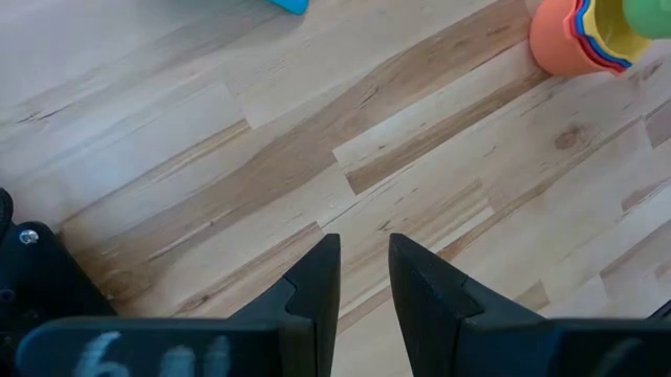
Input: Along the line the hand is pointing, how far ahead of the fingertips does the green cup at (655, 22) lie in cm? Just the number.
Output: 15.9
Input: Along the line the hand is pointing, how far ahead of the fingertips does the orange cup at (560, 57) lie in cm? Just the number.
Output: 21.9
Input: In the photo, does the green cup at (655, 22) appear to the left of the hand? Answer yes or no.
Output: no
Input: How far must the arm move sideways so the gripper is aligned with the orange cup at (560, 57) in cm? Just the number. Count left as positive.
Output: -18.3
